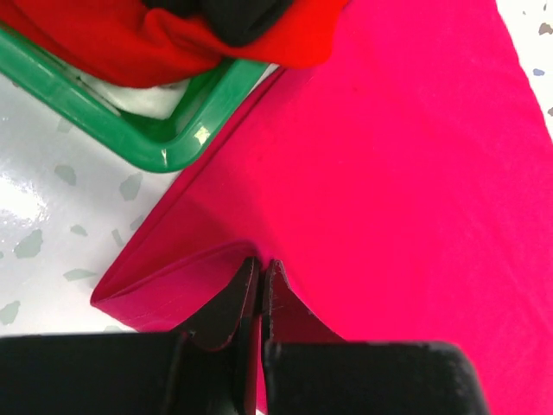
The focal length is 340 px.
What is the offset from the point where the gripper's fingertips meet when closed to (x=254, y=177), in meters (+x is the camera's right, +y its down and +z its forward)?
(-0.009, -0.044, 0.060)

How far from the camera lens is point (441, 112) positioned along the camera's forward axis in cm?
25.7

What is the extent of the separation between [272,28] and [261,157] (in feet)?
0.29

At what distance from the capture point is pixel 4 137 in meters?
0.16

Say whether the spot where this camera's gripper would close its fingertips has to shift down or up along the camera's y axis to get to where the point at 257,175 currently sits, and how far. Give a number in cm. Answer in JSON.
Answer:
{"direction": "up", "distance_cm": 4.6}

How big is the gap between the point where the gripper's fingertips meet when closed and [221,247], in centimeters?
6.6

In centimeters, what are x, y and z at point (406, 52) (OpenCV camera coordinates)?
(8.6, -11.0, 23.2)

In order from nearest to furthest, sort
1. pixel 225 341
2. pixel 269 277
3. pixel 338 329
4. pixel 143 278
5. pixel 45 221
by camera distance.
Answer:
pixel 225 341 < pixel 269 277 < pixel 45 221 < pixel 143 278 < pixel 338 329

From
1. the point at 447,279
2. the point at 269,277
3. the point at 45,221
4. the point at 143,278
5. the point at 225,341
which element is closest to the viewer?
the point at 225,341

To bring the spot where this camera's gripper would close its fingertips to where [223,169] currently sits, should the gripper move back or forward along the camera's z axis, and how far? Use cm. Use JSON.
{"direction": "forward", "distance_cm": 5.1}

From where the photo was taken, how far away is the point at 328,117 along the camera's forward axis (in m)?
0.22

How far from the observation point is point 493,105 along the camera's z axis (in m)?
0.28

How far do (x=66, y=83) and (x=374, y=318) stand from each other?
259 millimetres

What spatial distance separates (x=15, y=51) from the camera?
0.341 ft

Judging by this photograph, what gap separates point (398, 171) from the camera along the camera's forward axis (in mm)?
252

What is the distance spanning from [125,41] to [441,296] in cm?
30.7

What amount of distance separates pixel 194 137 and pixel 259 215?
9.3 cm

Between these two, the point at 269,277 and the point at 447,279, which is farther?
the point at 447,279

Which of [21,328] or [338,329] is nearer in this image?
[21,328]

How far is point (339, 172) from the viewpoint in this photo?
0.23 m

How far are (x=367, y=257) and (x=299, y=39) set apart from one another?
17.3 cm

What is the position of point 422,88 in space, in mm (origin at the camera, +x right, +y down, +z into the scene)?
(102, -89, 244)

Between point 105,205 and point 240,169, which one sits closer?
point 105,205

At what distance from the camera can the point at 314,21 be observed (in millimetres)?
137

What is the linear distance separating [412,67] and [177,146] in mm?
187

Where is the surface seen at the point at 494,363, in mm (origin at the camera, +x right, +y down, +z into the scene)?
(229, 165, 358)

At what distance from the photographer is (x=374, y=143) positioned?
23.8 cm
